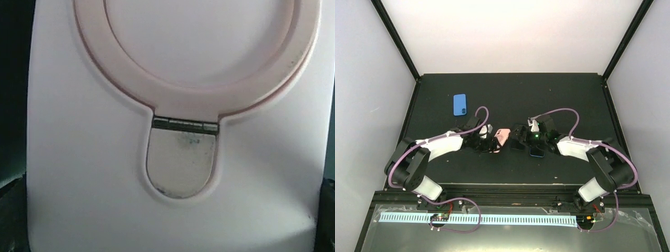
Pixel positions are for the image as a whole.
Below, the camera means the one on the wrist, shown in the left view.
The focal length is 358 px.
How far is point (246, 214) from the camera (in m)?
0.08
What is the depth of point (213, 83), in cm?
7.9
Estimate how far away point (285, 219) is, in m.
0.08
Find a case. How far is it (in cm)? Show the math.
Pixel: (187, 154)
Opposite edges: (31, 53), (332, 85)
Apparent size = sqrt((332 - 31)^2 + (85 - 53)^2) = 303 px
Physical size ≈ 6.8 cm
Depth = focal length * physical size / apparent size = 358 * 6.8 / 303 = 8.0 cm
